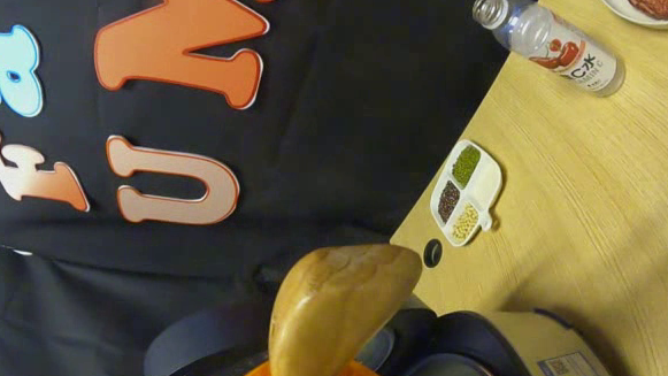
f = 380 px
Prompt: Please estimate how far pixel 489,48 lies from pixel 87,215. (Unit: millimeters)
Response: 944 millimeters

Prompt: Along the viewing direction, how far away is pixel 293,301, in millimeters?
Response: 91 millimeters

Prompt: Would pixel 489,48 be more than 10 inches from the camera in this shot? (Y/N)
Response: Y

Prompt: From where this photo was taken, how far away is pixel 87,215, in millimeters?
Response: 740 millimeters

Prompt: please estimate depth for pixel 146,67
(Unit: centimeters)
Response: 53.2 centimeters

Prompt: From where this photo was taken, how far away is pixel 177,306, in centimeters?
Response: 85.0 centimeters

